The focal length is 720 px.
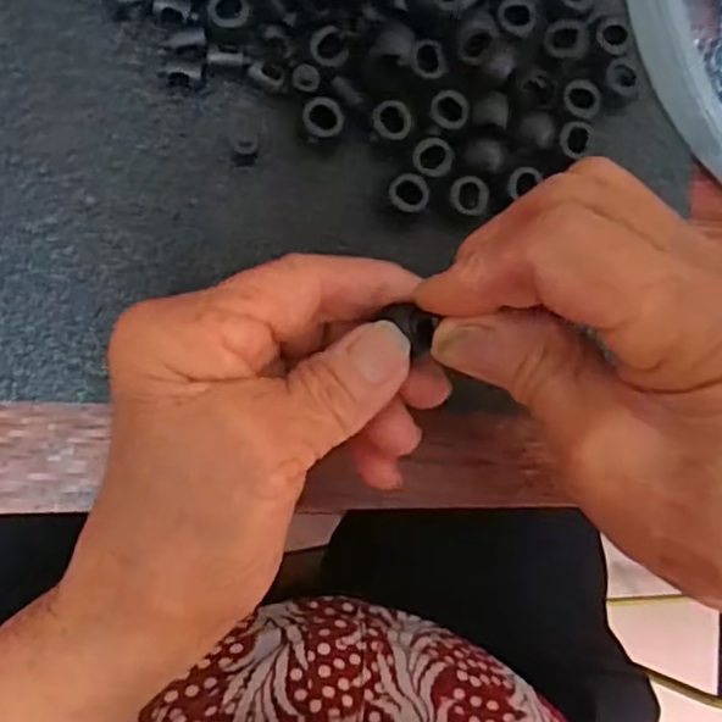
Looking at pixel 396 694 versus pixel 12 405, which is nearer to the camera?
pixel 12 405

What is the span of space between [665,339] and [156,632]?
0.132 metres

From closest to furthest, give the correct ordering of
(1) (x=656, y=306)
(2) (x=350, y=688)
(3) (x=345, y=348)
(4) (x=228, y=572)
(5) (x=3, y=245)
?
1. (1) (x=656, y=306)
2. (4) (x=228, y=572)
3. (3) (x=345, y=348)
4. (5) (x=3, y=245)
5. (2) (x=350, y=688)

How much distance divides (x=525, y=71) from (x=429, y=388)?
0.124 m

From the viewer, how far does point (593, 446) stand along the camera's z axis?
16.0 cm

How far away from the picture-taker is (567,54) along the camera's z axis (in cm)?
25.7

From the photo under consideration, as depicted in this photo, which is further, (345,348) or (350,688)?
(350,688)

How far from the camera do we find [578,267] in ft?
0.499

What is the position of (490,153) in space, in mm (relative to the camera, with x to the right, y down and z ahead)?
(45, -72, 250)

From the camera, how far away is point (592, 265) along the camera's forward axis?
0.151m

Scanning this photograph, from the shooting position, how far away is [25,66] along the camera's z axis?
241 mm

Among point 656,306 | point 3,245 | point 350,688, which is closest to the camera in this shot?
point 656,306

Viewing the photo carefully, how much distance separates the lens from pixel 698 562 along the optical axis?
16.4cm

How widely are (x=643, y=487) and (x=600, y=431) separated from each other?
0.61 inches

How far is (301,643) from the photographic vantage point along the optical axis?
30.7cm

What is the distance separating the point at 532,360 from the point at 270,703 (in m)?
0.191

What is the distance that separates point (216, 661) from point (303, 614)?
0.156ft

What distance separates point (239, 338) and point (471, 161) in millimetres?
120

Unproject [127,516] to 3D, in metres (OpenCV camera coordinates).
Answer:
(-0.054, 0.036, 0.167)

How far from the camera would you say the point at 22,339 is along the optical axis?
23.7 cm

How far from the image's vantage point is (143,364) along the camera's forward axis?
169mm

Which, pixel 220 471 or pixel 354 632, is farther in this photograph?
pixel 354 632

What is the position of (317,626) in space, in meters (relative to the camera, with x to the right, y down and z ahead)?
(-0.019, 0.116, 0.317)
